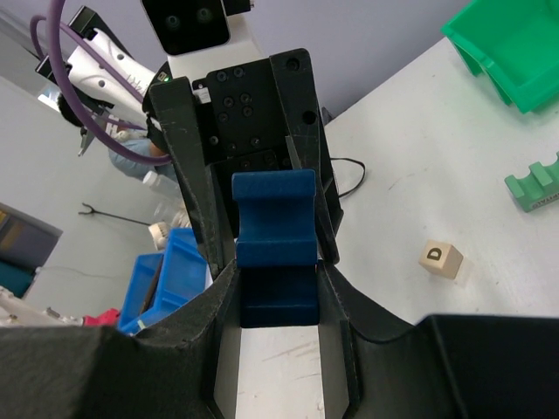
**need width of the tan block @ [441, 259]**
0.039 m.

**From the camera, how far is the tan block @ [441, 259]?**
0.352 m.

